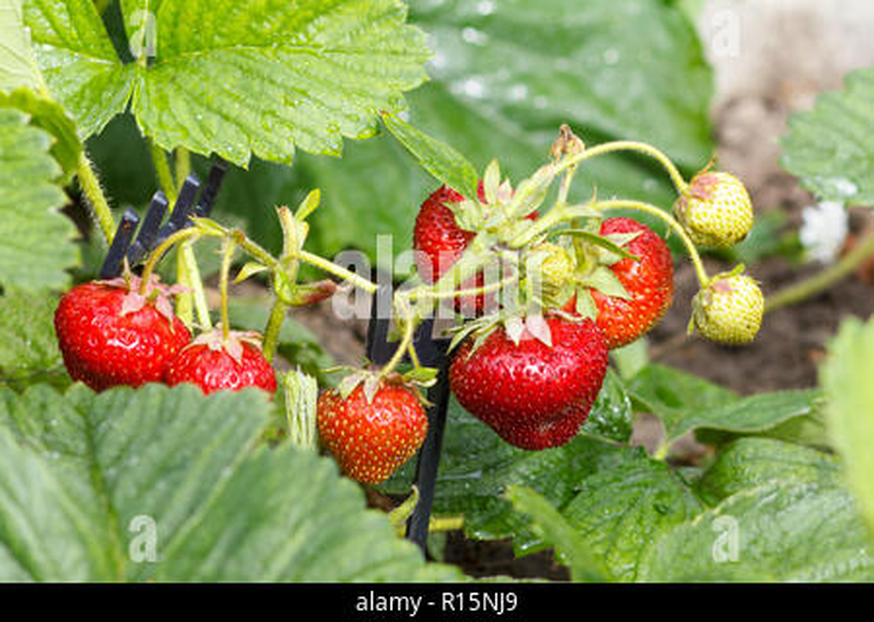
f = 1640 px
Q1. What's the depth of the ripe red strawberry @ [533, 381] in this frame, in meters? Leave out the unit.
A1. 0.406

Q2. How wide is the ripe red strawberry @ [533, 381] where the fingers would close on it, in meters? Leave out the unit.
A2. 0.038

